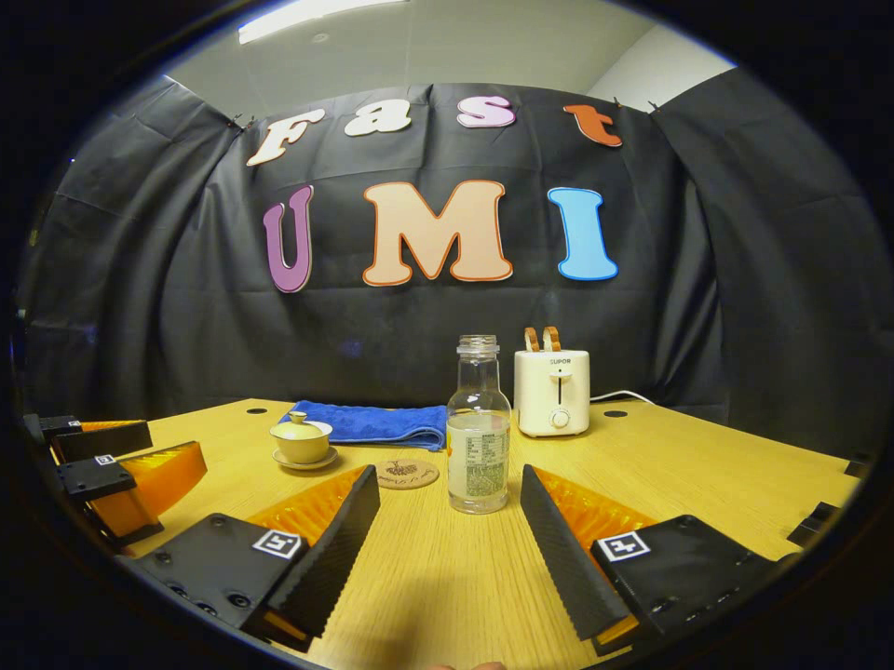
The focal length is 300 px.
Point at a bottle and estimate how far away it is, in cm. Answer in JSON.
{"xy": [478, 426], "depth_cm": 26.1}
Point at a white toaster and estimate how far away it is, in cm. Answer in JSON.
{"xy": [551, 392], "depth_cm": 49.4}
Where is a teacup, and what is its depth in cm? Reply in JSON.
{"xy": [300, 440], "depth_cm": 32.5}
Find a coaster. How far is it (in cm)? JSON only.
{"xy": [408, 475], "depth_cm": 36.2}
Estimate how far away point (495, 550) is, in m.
0.195
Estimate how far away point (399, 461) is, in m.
0.408
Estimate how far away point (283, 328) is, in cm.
73.7
